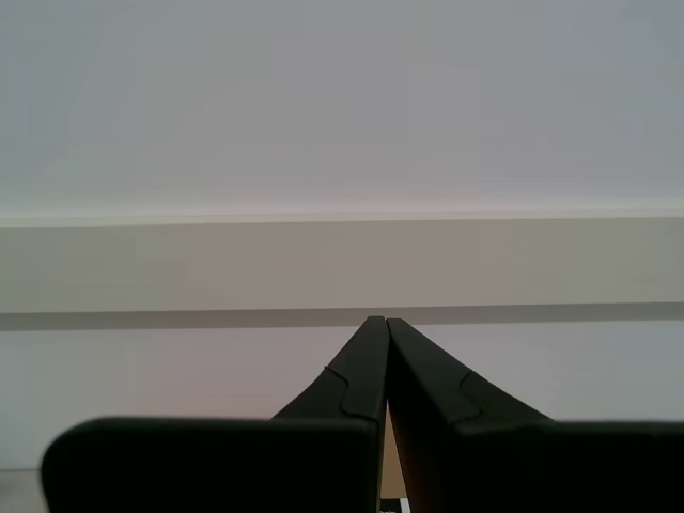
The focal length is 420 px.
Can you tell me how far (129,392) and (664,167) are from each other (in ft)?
2.144

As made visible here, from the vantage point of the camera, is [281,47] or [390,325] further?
[281,47]

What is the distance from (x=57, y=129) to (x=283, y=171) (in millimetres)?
228

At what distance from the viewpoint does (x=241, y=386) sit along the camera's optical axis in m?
0.498

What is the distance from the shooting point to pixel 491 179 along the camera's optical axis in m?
0.417

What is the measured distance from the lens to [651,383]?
529 mm

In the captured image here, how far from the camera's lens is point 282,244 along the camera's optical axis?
0.424m

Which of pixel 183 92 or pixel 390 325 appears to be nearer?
pixel 390 325

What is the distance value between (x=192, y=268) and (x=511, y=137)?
0.349m

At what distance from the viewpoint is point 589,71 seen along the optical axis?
383 millimetres

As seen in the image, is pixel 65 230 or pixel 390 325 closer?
pixel 390 325

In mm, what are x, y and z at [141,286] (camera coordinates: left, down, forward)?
(222, 30, 443)

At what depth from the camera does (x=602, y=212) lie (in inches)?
16.51

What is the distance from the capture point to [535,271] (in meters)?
0.431

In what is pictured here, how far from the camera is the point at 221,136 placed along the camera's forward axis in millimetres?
407

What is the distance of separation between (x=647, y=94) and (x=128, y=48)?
491 millimetres

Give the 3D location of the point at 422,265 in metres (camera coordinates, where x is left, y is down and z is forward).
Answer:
(-0.077, 0.007, 0.431)

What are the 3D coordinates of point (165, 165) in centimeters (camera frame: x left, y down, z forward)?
(18.6, -9.5, 41.7)

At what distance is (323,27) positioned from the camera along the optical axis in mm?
374

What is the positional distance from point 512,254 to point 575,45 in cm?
20.2

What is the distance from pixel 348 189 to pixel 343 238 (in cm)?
5.0
